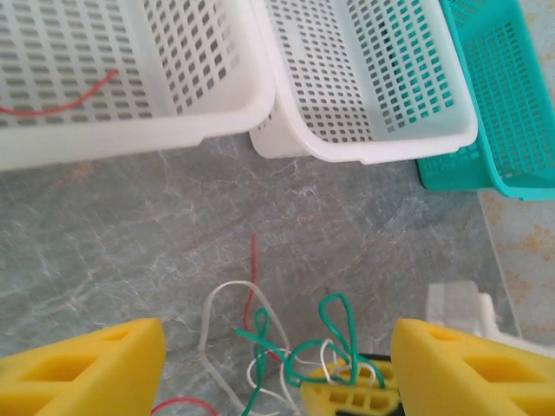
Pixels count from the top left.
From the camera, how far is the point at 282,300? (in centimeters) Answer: 30.7 centimeters or so.
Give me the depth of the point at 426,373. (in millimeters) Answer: The point at 426,373 sits about 74 millimeters away.
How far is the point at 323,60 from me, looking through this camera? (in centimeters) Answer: Approximately 40.5 centimeters.
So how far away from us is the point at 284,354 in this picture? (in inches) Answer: Maybe 11.5 inches.
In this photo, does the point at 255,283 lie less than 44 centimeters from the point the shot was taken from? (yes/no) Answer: yes
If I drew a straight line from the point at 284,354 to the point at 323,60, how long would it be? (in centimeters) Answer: Around 32.7 centimeters.
